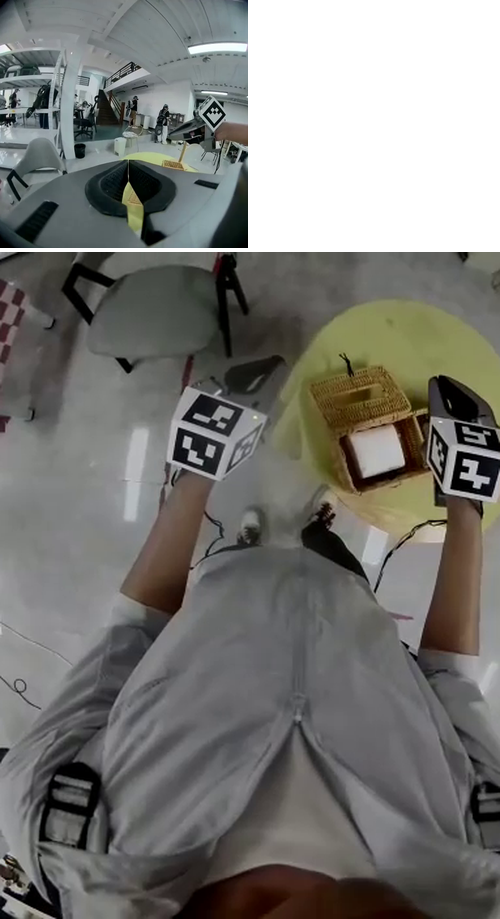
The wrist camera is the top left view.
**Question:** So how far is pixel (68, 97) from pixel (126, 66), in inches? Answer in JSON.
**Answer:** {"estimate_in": 168.2}

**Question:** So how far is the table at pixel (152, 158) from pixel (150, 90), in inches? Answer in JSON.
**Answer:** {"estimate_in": 157.5}

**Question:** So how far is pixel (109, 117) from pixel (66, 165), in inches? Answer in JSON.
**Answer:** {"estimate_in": 133.3}

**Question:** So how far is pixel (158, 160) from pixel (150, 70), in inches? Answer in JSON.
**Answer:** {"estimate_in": 109.0}

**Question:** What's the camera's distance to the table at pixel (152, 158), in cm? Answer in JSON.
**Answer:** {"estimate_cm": 59.6}

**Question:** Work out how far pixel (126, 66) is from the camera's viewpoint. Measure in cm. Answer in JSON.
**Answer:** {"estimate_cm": 391.2}

